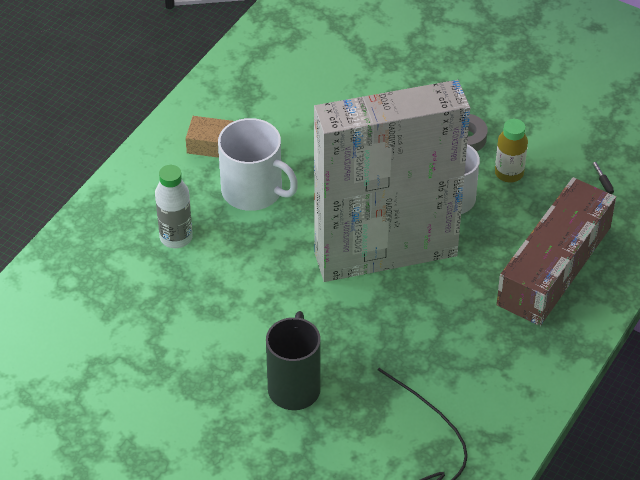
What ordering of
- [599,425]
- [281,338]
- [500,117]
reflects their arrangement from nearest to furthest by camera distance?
[281,338] → [500,117] → [599,425]

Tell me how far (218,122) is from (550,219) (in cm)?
51.3

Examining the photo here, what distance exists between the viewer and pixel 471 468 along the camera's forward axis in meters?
2.276

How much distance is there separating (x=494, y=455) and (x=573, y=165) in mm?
524

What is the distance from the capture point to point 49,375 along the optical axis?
7.782 feet

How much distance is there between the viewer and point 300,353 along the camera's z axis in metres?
2.350

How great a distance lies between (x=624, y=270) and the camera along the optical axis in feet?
8.160

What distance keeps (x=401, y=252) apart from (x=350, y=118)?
0.272 meters

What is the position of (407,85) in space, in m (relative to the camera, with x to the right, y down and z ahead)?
(0.132, -0.234, 2.724)

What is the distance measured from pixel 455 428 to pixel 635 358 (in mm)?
1104

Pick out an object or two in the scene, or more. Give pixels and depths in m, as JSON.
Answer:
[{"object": "mug", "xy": [293, 362], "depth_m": 2.256}, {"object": "box", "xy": [555, 251], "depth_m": 2.421}]

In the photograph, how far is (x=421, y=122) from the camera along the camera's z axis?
7.479 feet

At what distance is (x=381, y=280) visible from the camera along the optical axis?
2476mm

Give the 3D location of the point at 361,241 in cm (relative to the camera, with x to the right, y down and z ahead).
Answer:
(5.6, 0.2, 242.7)

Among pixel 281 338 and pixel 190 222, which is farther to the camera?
pixel 190 222

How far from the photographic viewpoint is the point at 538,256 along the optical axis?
2416 millimetres

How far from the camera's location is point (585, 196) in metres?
2.486

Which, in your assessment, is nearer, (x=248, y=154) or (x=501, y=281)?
(x=501, y=281)
